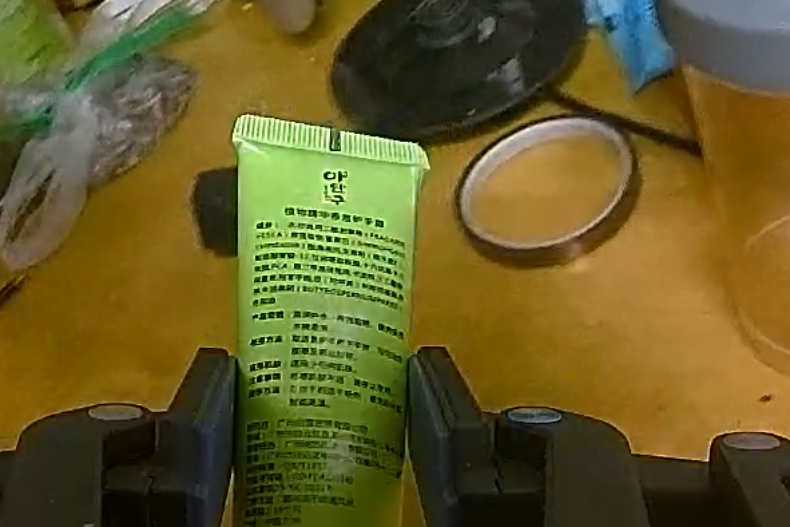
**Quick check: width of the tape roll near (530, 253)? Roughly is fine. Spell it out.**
eight centimetres

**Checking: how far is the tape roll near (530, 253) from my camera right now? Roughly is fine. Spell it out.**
forty-one centimetres

